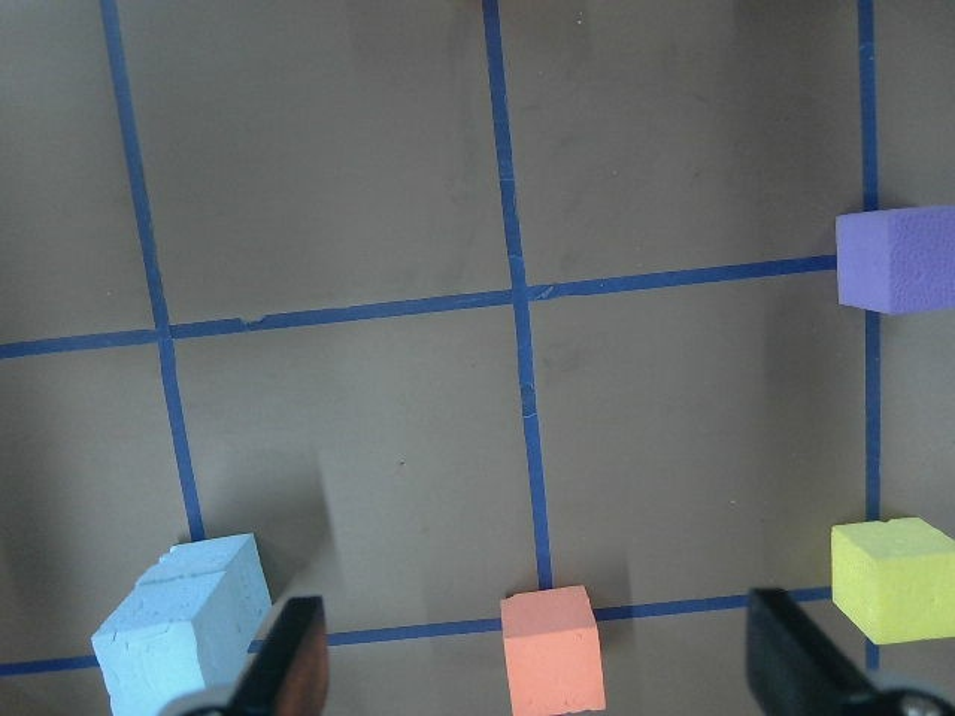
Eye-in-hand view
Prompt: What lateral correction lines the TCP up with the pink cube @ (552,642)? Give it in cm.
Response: 3.3 centimetres to the right

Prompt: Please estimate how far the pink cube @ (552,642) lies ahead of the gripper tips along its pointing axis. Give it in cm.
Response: 27.2 centimetres

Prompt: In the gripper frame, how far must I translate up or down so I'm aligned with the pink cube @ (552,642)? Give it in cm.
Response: 15.1 centimetres down

